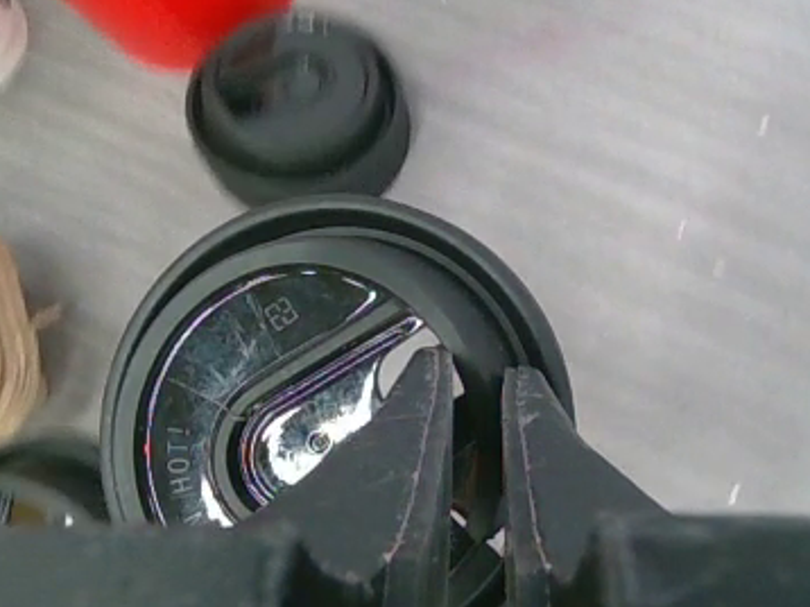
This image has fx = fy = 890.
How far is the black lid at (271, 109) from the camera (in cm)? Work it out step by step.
Real size ≈ 8.7 cm
Edges: (186, 117), (400, 97)
Size in the image = sqrt((400 - 186)^2 + (117 - 97)^2) = 215 px
Depth = focal length * real size / size in the image = 890 * 8.7 / 215 = 36.0 cm
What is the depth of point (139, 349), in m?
0.162
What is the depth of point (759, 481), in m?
0.346
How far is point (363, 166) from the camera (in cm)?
35.8
